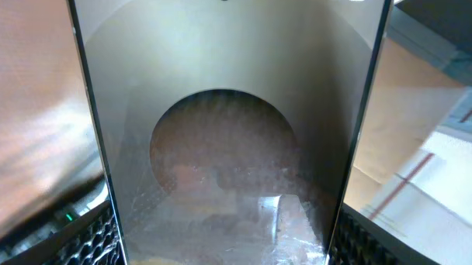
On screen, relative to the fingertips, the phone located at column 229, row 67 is higher.
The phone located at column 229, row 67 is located 6 centimeters from the end effector's fingertips.
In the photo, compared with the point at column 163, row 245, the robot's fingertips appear higher.
